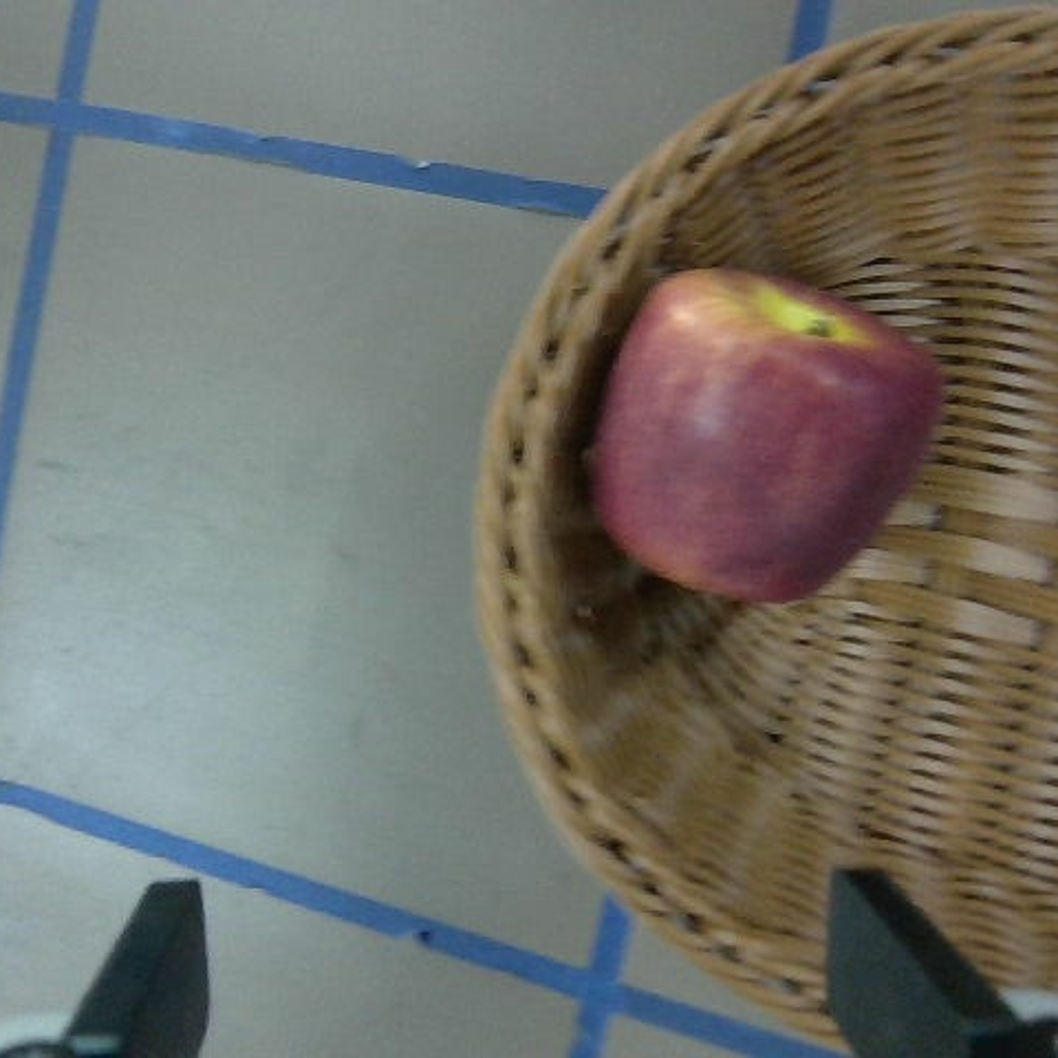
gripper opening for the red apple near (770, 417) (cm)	7.0
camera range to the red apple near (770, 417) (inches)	8.7
